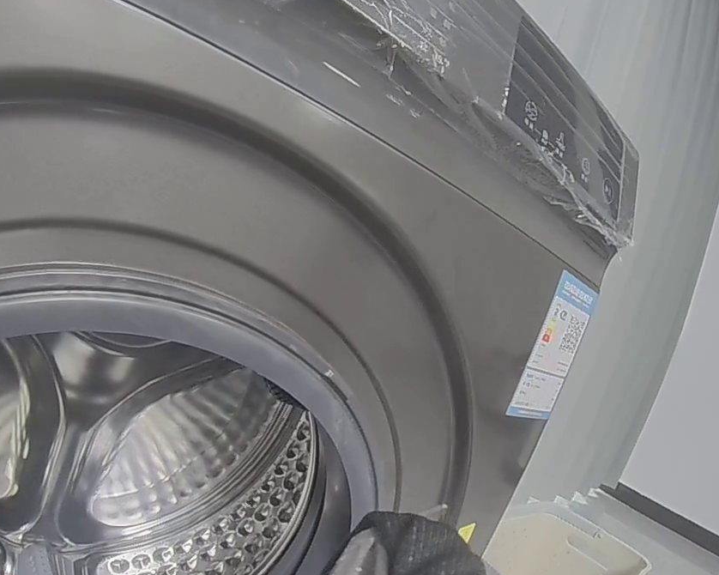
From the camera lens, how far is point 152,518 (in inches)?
19.24

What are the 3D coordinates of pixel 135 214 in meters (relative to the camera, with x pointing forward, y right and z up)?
(0.160, -0.086, 0.028)

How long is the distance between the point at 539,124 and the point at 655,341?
2034 mm

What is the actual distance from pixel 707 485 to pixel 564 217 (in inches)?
91.97

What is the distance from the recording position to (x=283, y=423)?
56.1 centimetres

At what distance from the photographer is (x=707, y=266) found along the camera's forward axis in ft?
6.27

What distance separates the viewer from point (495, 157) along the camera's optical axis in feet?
0.75

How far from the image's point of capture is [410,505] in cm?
28.2

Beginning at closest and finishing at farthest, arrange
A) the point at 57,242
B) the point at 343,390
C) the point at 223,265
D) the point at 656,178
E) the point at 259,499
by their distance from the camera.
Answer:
the point at 57,242, the point at 223,265, the point at 343,390, the point at 259,499, the point at 656,178

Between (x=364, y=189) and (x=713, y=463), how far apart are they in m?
2.45

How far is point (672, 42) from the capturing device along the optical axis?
1.33 m

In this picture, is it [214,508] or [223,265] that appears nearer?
[223,265]

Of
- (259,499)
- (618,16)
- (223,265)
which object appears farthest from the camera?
(618,16)

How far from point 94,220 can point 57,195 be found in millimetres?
16

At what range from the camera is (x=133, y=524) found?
480mm

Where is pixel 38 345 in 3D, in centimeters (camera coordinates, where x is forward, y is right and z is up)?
(37.5, -30.9, -5.4)

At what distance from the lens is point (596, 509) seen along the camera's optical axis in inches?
71.53

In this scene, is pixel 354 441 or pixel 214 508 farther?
pixel 214 508

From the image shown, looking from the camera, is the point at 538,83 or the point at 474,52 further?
the point at 538,83

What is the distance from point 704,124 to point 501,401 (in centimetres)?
216.2

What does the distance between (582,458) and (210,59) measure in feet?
6.66

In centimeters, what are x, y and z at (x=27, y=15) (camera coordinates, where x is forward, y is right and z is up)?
(11.3, -11.0, 8.9)

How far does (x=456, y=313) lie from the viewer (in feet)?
0.81
